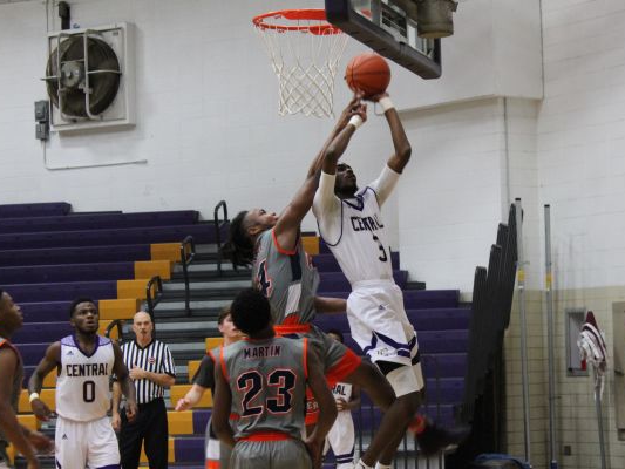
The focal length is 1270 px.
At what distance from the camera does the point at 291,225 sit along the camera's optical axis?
771 centimetres

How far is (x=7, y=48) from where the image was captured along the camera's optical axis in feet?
60.4

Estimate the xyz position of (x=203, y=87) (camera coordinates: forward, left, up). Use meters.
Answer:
(17.06, 1.46, 1.97)

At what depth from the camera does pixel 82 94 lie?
17.6 meters

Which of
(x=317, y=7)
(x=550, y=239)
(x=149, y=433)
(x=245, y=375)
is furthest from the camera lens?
(x=317, y=7)

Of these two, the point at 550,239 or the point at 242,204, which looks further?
the point at 242,204

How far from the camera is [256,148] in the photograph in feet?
54.7

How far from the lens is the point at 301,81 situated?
49.4 feet

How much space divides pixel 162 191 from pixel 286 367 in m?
11.4

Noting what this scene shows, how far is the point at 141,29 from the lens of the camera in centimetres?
1754

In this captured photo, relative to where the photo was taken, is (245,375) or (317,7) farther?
(317,7)

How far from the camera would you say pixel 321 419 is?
6.30 metres

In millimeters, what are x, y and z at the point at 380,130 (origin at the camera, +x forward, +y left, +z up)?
(15782, -842, 1285)

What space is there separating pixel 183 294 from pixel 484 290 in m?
5.01

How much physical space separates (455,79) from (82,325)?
552 cm

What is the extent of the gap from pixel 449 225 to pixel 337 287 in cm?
150

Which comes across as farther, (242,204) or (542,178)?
(242,204)

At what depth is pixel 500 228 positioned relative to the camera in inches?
494

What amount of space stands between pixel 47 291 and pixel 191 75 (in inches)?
139

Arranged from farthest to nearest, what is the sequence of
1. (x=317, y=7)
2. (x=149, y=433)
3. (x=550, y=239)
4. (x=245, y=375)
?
(x=317, y=7) > (x=550, y=239) > (x=149, y=433) > (x=245, y=375)

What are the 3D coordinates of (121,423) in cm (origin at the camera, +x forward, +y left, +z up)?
(1173, 176, -175)

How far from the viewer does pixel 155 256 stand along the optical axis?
1623 centimetres

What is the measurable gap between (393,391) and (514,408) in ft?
20.6
